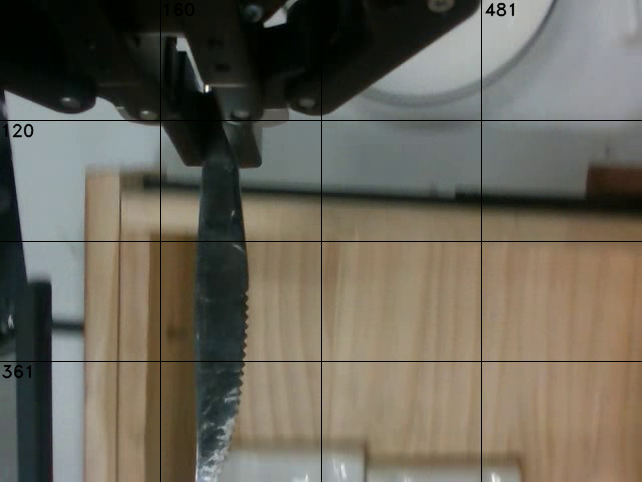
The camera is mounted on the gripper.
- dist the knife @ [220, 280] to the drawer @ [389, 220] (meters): 0.176
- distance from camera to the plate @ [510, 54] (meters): 0.379
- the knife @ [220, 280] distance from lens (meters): 0.166
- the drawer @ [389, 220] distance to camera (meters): 0.328
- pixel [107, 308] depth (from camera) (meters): 0.319
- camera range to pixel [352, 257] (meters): 0.409
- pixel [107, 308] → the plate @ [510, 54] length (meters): 0.280
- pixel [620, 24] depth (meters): 0.394
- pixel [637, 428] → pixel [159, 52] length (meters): 0.432
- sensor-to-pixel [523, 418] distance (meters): 0.427
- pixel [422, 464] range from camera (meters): 0.419
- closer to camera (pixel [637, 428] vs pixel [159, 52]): pixel [159, 52]
